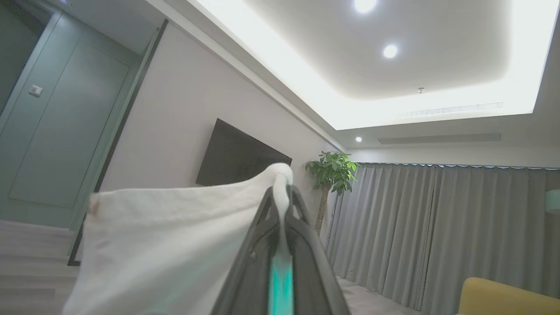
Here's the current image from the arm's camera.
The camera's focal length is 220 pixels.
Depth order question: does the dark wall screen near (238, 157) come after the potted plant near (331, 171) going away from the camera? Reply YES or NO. NO.
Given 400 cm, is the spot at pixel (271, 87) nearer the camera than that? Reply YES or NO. YES.
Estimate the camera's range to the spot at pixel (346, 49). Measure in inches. It's about 87.3 in away.
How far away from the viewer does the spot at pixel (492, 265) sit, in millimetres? About 2401 mm.
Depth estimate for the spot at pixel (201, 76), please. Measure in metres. I'd say 2.169 m.
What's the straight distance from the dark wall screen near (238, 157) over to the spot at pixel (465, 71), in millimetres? It comes to 2470 mm.
